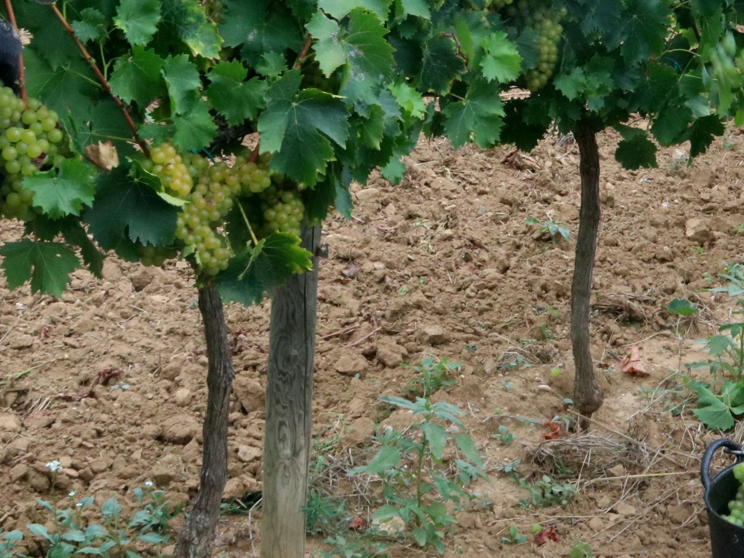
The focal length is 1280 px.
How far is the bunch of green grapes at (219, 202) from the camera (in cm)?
250.2
